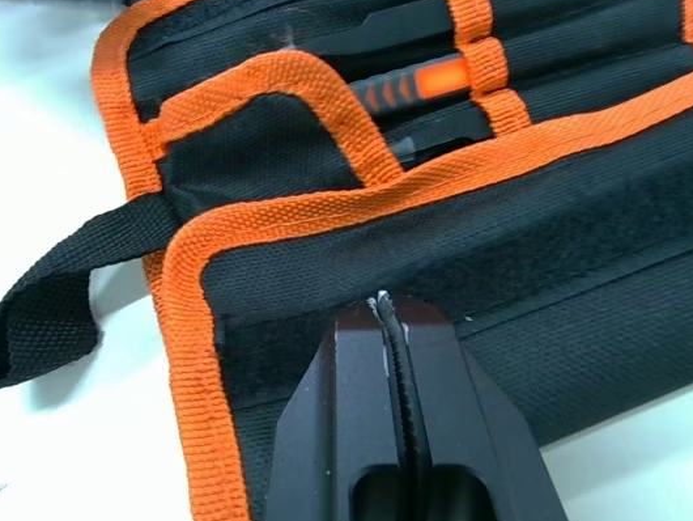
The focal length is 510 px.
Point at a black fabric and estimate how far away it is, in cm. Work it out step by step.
Pixel: (270, 151)
Endpoints: (161, 169), (331, 137)
Size in pixels = √((331 - 161)² + (169 - 137)²) = 173 px
Real size ≈ 4.3 cm
Depth = focal length × real size / size in pixels = 510 × 4.3 / 173 = 12.7 cm
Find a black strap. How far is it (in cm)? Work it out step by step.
Pixel: (39, 330)
Endpoints: (32, 267), (98, 333)
Size in pixels = √((98 - 32)² + (333 - 267)²) = 93 px
Real size ≈ 2.0 cm
Depth = focal length × real size / size in pixels = 510 × 2.0 / 93 = 11.0 cm
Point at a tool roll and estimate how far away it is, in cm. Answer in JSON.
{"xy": [574, 229], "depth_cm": 10.8}
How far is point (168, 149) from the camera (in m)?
0.127
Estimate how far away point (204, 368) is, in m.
0.105
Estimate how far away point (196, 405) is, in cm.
10.2
